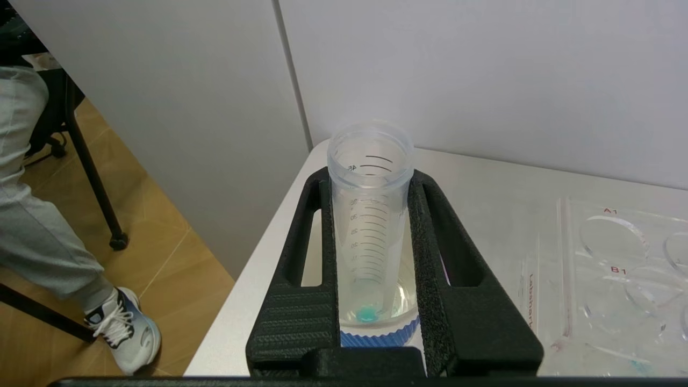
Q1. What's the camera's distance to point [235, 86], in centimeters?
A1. about 37.6 cm

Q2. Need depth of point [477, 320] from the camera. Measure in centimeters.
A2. about 7.1 cm

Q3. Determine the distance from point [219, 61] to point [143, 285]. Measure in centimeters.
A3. about 107.6 cm

